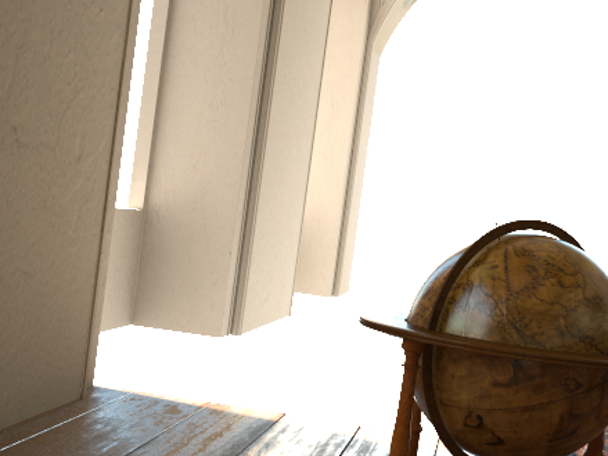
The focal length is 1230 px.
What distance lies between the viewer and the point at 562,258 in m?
4.52

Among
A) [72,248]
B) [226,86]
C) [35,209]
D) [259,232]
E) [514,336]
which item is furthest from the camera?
[259,232]

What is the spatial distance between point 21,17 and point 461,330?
296 centimetres

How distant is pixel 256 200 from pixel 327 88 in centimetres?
770

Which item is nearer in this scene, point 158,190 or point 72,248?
point 72,248

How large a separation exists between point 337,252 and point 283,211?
20.1 ft

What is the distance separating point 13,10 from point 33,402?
2.23m

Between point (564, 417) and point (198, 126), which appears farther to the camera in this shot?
point (198, 126)

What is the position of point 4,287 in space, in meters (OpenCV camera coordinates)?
(-1.51, 0.31, 6.38)

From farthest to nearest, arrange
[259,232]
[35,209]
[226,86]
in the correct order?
[259,232] > [226,86] > [35,209]

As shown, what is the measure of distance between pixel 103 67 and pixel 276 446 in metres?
2.46

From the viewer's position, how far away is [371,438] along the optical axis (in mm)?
7629

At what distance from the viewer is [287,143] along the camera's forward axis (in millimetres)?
13811

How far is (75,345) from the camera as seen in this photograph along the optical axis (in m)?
7.58

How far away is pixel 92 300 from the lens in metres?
7.78

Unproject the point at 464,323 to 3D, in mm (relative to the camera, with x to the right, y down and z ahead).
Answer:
(583, 347, 4421)

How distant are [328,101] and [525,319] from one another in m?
15.7

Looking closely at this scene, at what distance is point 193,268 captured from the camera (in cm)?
1216

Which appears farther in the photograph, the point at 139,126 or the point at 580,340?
the point at 139,126

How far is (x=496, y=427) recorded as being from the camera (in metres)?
4.42

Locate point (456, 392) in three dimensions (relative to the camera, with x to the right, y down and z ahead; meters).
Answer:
(0.56, 0.60, 4.44)

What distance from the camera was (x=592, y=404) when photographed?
440 cm

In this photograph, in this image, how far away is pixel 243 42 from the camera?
39.7ft
